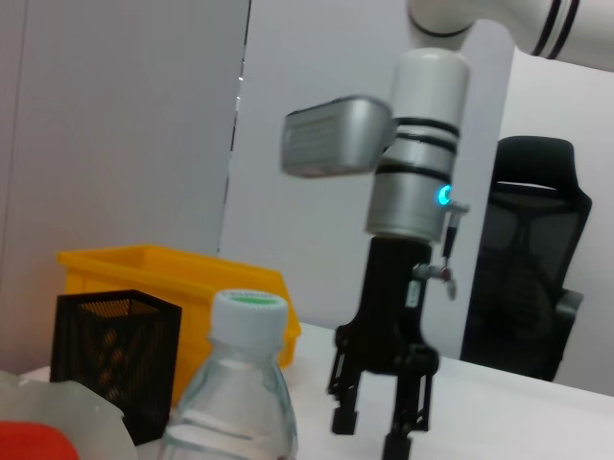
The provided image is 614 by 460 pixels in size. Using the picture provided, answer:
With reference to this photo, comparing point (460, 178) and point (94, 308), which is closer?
point (94, 308)

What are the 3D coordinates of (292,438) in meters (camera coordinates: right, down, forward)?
(-0.004, 0.087, 0.249)

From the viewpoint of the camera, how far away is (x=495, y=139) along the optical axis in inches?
33.03

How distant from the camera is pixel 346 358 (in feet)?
1.410

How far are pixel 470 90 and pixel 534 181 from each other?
4.900ft

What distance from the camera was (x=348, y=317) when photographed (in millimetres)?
902

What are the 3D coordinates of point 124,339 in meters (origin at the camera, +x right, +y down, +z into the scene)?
(-0.131, 0.080, 0.437)

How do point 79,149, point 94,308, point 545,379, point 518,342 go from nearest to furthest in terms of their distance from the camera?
1. point 94,308
2. point 79,149
3. point 545,379
4. point 518,342

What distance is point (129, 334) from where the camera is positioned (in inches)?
17.31

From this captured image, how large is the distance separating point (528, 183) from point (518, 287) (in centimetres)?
39.5

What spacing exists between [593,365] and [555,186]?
29.66 inches

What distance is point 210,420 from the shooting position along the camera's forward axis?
23.2 centimetres

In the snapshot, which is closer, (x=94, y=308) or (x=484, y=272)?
(x=94, y=308)

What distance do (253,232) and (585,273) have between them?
181.9 centimetres

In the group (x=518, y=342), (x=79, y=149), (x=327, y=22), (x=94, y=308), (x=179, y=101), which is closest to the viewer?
(x=94, y=308)

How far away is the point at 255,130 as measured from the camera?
0.912 metres

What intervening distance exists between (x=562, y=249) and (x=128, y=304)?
6.319 ft

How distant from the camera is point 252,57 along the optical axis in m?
0.905

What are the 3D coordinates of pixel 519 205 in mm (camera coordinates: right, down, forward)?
(815, -100, 2191)

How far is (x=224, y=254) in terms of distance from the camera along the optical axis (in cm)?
94.0

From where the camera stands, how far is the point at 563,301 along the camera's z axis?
1836mm

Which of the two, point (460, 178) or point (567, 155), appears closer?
point (460, 178)

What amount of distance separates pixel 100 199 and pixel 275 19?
0.409 meters
